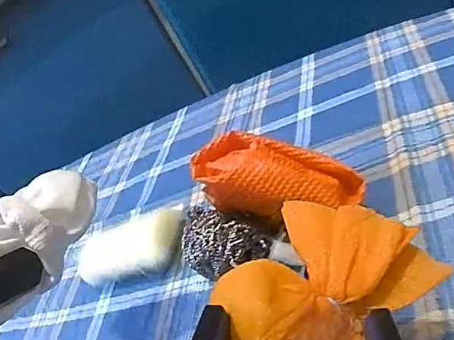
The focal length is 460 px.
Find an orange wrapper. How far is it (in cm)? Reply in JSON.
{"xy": [242, 171], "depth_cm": 21.8}
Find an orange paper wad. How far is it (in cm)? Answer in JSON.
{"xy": [296, 329], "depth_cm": 11.2}
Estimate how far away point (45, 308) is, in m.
0.335
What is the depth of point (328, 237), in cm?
13.7
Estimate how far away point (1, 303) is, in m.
0.161
